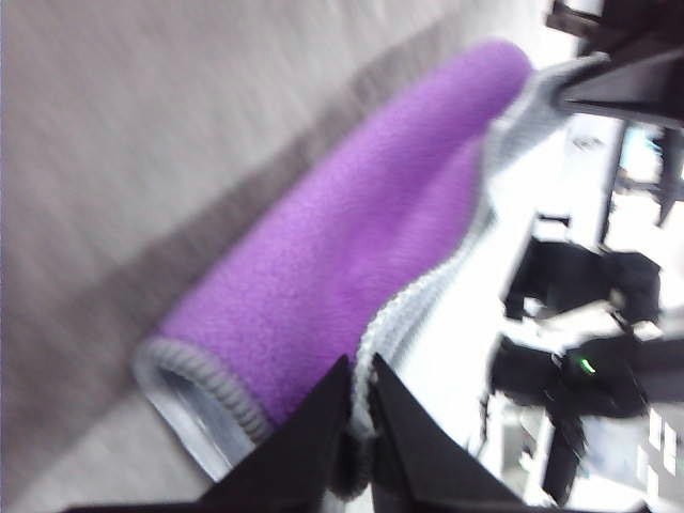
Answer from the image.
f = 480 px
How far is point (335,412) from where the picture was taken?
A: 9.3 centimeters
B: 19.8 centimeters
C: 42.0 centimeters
A

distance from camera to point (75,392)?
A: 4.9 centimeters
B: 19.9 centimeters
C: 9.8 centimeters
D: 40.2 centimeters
C

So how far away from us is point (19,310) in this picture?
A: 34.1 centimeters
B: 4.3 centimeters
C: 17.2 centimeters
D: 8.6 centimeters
D

